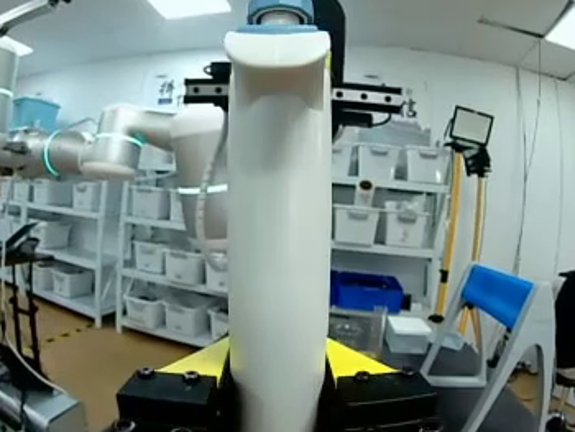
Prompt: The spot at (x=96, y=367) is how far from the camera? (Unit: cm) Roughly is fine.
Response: 184 cm.

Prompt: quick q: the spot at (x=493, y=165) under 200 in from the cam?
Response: Yep.

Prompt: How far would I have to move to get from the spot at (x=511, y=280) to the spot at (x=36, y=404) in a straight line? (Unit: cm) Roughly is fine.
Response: 139 cm.

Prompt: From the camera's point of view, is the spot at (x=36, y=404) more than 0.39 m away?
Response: Yep.

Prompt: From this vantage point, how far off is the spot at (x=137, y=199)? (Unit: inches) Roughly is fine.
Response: 98 in.

